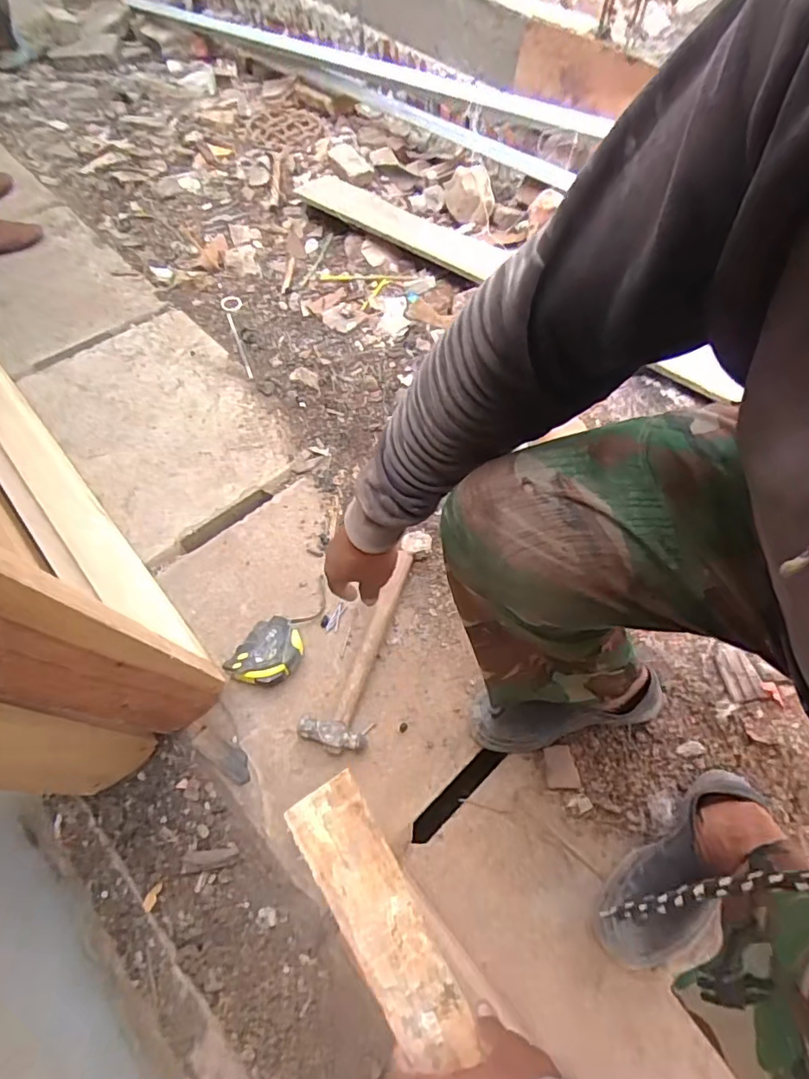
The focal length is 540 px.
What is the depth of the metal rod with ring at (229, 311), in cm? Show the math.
Edges: (223, 297), (253, 378)
Actual span ≈ 20.1 cm
Apparent span = √((253 − 223)² + (378 − 297)²) = 86 px
Distance = focal length × actual span / apparent span = 540 × 20.1 / 86 = 126.2 cm
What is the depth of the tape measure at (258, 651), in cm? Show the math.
Edges: (293, 621), (241, 683)
Actual span ≈ 12.5 cm
Apparent span = √((293 − 241)² + (683 − 621)²) = 81 px
Distance = focal length × actual span / apparent span = 540 × 12.5 / 81 = 83.3 cm
